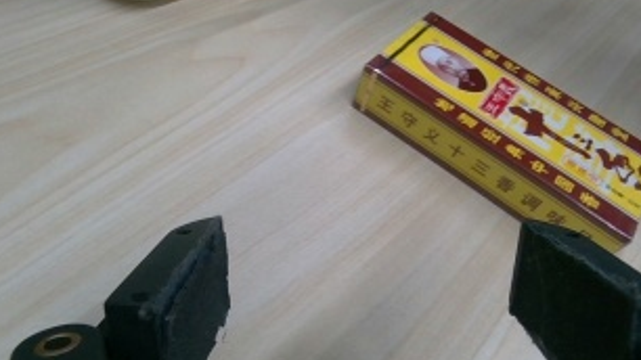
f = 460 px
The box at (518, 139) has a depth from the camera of 7.0 inches.
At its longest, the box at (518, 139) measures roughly 4.7 inches.
